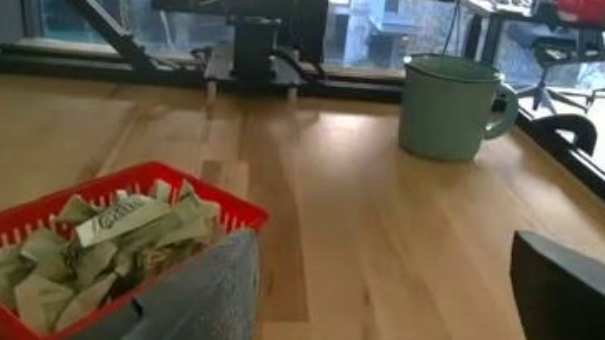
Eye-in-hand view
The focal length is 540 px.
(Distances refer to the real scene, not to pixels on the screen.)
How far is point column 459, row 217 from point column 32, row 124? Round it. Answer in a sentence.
The vector from point column 459, row 217 to point column 32, row 124 has a length of 17 inches.

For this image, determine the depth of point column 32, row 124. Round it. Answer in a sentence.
Point column 32, row 124 appears at a camera distance of 23 inches.

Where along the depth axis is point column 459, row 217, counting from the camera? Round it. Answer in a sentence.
Along the camera's viewing axis, point column 459, row 217 is 19 inches out.

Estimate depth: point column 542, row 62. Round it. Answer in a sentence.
Looking through the camera, point column 542, row 62 is about 130 inches away.

